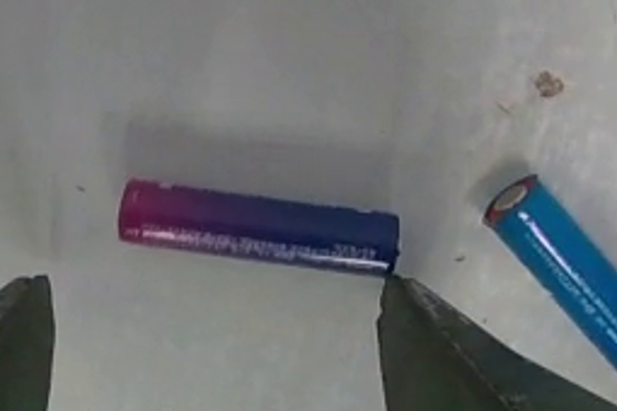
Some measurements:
Q: From the camera's view, a person staring at the blue battery seen at <526, 213> hears 'look at the purple battery seen at <158, 213>'. Which way do they turn, right or left?
A: Left.
Q: If the blue battery seen at <526, 213> and the purple battery seen at <158, 213> swapped places, would the blue battery seen at <526, 213> end up farther right in the picture?
A: No.
